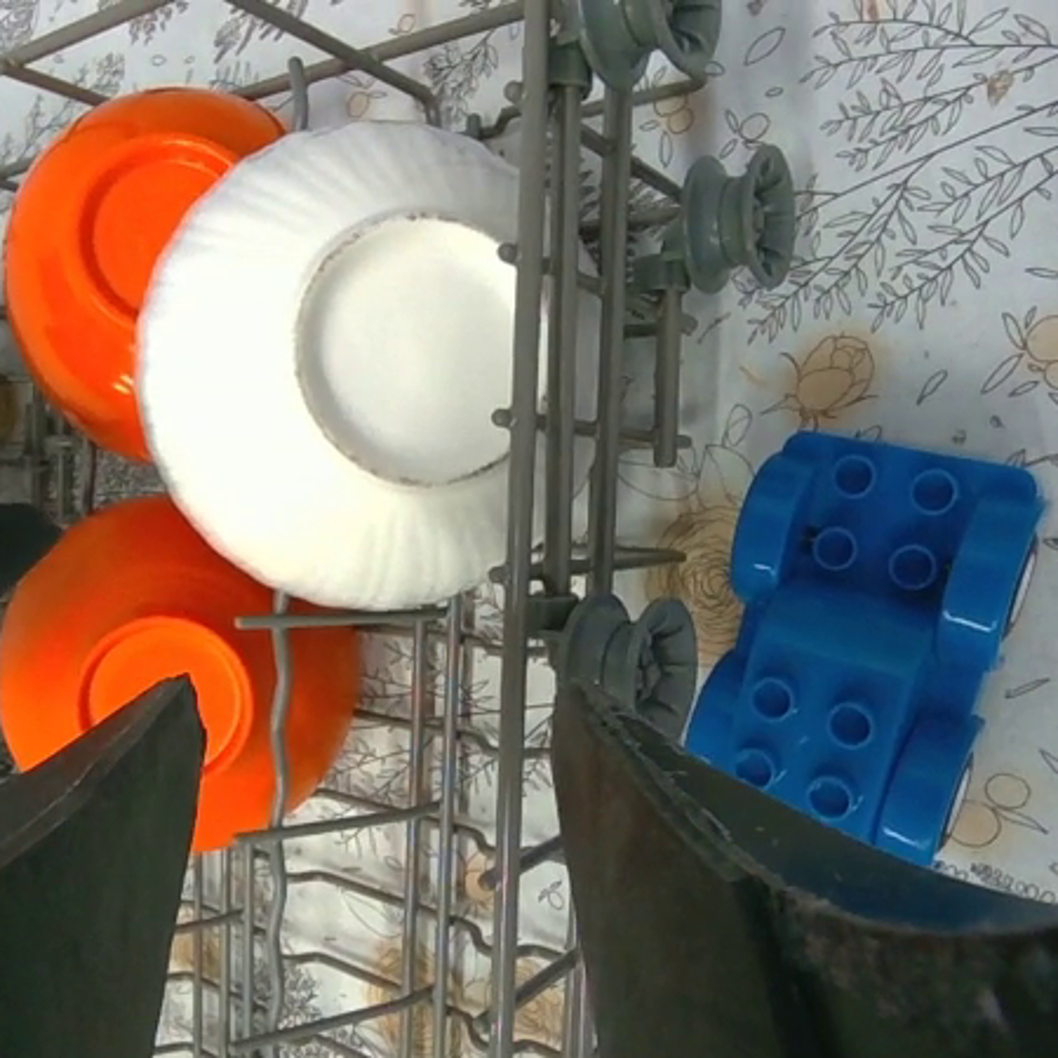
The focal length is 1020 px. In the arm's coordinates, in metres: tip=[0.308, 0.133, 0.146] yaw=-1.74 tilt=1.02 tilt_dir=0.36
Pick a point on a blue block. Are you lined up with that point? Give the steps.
Blue block: at (885, 530)
Spot straight below the gripper: (726, 625)
Offset right in the picture ≈ 0.041 m
Offset up in the picture ≈ 0.024 m
Picture right, in the arm's axes = (cos(yaw), sin(yaw)) = (cos(-1.74), sin(-1.74)) = (-0.168, -0.986)
Picture up, in the arm's axes = (-sin(yaw), cos(yaw)) = (0.986, -0.168)
Move = offset right · picture right + offset up · picture up = 0.041 · (-0.168, -0.986) + 0.024 · (0.986, -0.168) = (0.017, -0.044) m
Target = tip + move = (0.308, 0.133) + (0.017, -0.044) = (0.325, 0.089) m
Distance to move = √(0.017² + (-0.044)²) = 0.047 m
Lined up (within 0.02 m)? 0.047 ≥ 0.02, so no
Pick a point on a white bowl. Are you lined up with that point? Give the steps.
White bowl: at (323, 382)
Spot straight below the gripper: (726, 625)
Offset right in the picture ≈ -0.041 m
Offset up in the picture ≈ 0.054 m
Picture right, in the arm's axes = (cos(yaw), sin(yaw)) = (cos(-1.74), sin(-1.74)) = (-0.168, -0.986)
Picture up, in the arm's axes = (-sin(yaw), cos(yaw)) = (0.986, -0.168)
Move = offset right · picture right + offset up · picture up = -0.041 · (-0.168, -0.986) + 0.054 · (0.986, -0.168) = (0.060, 0.031) m
Target = tip + move = (0.308, 0.133) + (0.060, 0.031) = (0.368, 0.164) m
Distance to move = √(0.060² + 0.031²) = 0.068 m
Lined up (within 0.02 m)? 0.068 ≥ 0.02, so no
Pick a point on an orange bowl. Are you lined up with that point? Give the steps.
Orange bowl: at (116, 182)
Spot straight below the gripper: (726, 625)
Offset right in the picture ≈ -0.124 m
Offset up in the picture ≈ 0.113 m
Picture right, in the arm's axes = (cos(yaw), sin(yaw)) = (cos(-1.74), sin(-1.74)) = (-0.168, -0.986)
Picture up, in the arm's axes = (-sin(yaw), cos(yaw)) = (0.986, -0.168)
Move = offset right · picture right + offset up · picture up = -0.124 · (-0.168, -0.986) + 0.113 · (0.986, -0.168) = (0.132, 0.103) m
Target = tip + move = (0.308, 0.133) + (0.132, 0.103) = (0.440, 0.236) m
Distance to move = √(0.132² + 0.103²) = 0.167 m
Lined up (within 0.02 m)? 0.167 ≥ 0.02, so no
